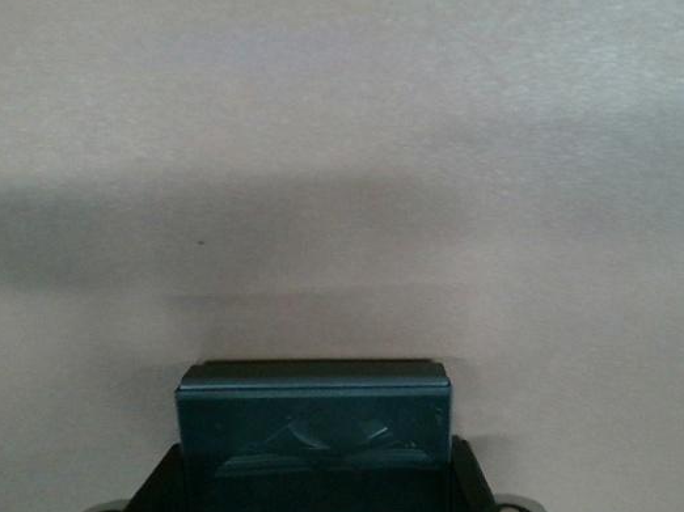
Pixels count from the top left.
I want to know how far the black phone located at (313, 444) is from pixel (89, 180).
about 9 cm
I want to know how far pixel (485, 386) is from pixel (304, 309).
about 6 cm
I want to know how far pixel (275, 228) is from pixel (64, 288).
about 6 cm
